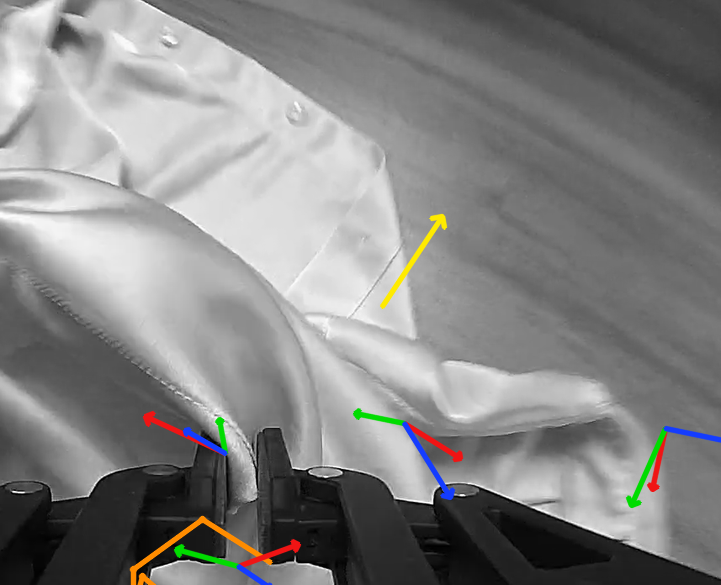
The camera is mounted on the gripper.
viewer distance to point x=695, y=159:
0.323 metres
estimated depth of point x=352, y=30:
0.334 metres
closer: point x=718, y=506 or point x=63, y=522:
point x=63, y=522
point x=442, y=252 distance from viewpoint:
0.293 metres
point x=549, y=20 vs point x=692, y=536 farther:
point x=549, y=20
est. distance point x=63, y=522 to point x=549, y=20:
0.374 metres
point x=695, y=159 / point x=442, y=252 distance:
0.172 metres
